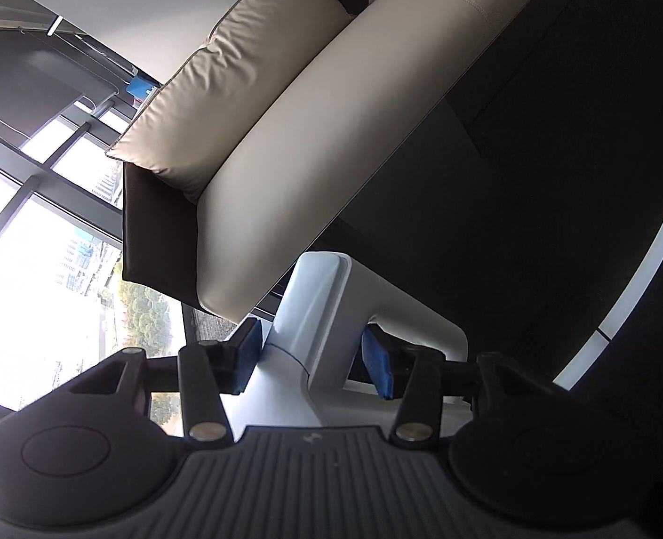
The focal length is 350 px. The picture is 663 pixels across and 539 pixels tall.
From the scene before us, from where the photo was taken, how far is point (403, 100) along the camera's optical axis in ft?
2.365

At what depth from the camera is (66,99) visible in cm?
249.1

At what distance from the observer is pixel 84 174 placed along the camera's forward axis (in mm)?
2198

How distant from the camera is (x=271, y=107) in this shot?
110.6 cm

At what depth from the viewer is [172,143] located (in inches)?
41.96

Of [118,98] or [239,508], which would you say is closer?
[239,508]

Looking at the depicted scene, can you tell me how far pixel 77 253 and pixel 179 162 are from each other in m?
1.025

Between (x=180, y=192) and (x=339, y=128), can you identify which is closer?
(x=339, y=128)

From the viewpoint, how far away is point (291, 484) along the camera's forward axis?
0.050 metres

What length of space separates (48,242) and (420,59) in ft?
6.320

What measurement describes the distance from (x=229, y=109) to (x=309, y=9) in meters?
0.472

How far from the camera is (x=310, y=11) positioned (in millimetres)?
988

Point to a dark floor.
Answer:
[574,139]

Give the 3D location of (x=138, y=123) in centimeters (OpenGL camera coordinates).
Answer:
(-67.1, 50.3, -100.5)

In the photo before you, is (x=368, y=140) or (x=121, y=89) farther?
(x=121, y=89)

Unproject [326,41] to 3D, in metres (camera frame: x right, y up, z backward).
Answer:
(-0.010, 0.826, -1.077)

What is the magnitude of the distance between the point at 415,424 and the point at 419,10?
3.515 feet

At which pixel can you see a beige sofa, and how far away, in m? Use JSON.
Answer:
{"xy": [297, 158], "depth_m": 0.835}

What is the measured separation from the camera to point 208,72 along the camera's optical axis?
38.87 inches
